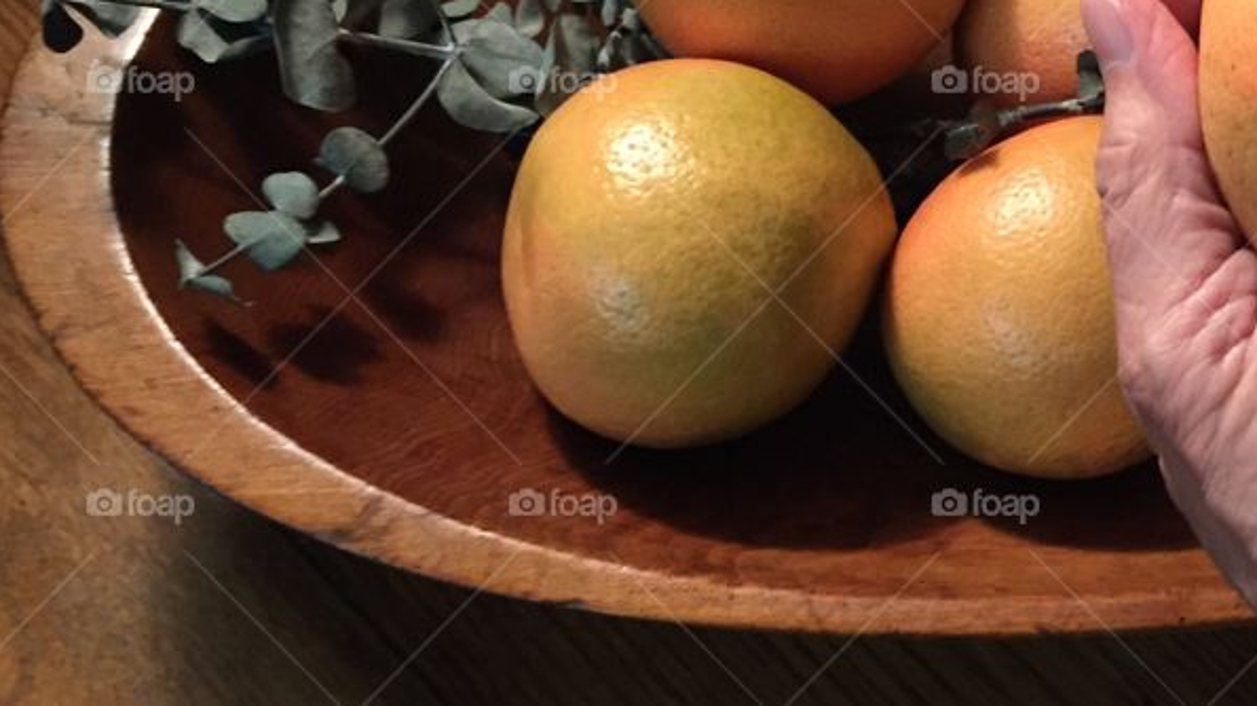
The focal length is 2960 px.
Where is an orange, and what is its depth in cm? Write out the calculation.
Pixel: (687, 252)
Edge pixels: (548, 396), (827, 113)
Apparent size = sqrt((827 - 548)^2 + (396 - 113)^2) = 397 px
Actual size: about 8.9 cm
Depth = focal length * actual size / apparent size = 2960 * 8.9 / 397 = 66.4 cm
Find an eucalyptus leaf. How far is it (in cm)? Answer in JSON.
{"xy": [311, 51], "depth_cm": 69.7}
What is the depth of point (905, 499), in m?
0.68
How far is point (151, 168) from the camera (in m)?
0.71
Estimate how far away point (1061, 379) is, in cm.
65.6
